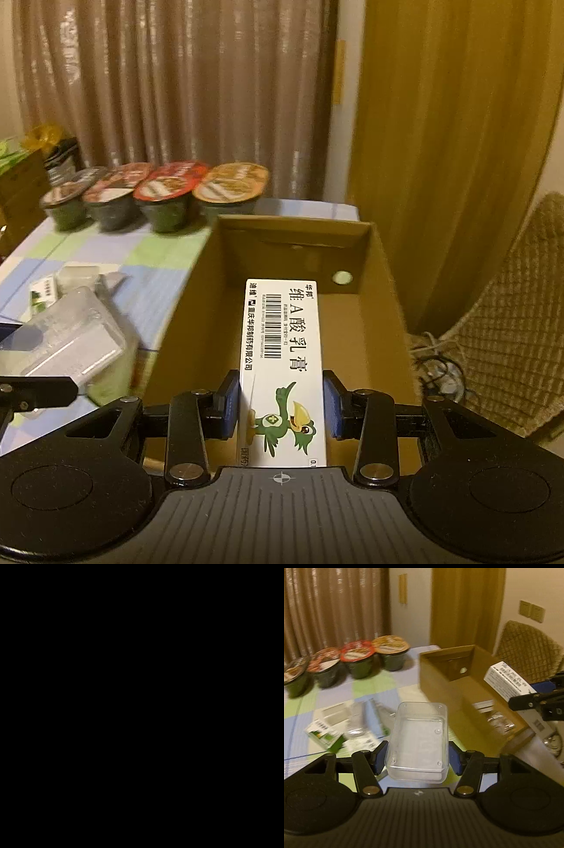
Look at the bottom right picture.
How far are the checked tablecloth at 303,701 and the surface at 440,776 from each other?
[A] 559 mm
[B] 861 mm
[A] 559 mm
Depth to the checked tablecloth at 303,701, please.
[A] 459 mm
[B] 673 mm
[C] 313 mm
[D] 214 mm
[A] 459 mm
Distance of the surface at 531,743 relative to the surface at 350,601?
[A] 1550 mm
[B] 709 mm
[A] 1550 mm
